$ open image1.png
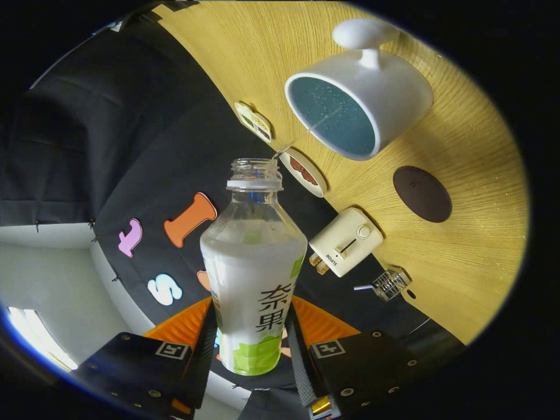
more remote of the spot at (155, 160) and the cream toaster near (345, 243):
spot at (155, 160)
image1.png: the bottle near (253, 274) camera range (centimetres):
8.5
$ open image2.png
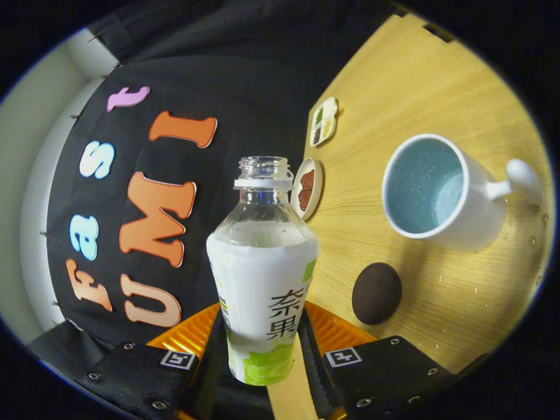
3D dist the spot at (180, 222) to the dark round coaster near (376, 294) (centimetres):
65.7
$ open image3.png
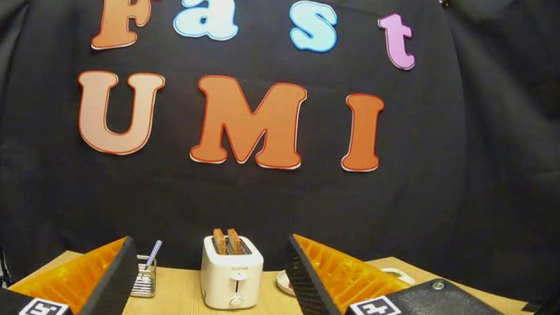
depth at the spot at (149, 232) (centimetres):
81.6
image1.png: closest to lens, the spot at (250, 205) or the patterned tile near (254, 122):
spot at (250, 205)
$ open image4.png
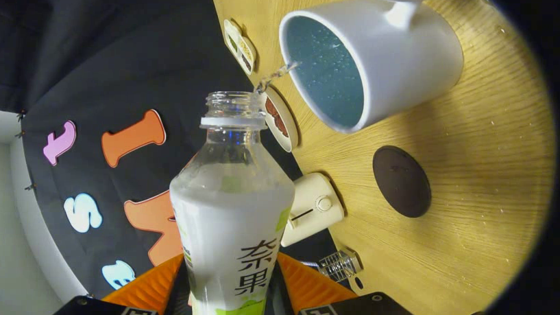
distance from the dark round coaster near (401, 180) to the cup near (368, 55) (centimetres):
21.1
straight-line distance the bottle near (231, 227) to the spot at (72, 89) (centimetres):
127.8
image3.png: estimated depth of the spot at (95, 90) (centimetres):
76.9
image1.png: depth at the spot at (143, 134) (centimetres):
90.2
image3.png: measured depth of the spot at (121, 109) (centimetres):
79.6
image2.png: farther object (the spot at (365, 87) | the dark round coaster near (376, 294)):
spot at (365, 87)
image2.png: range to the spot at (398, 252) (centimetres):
21.7
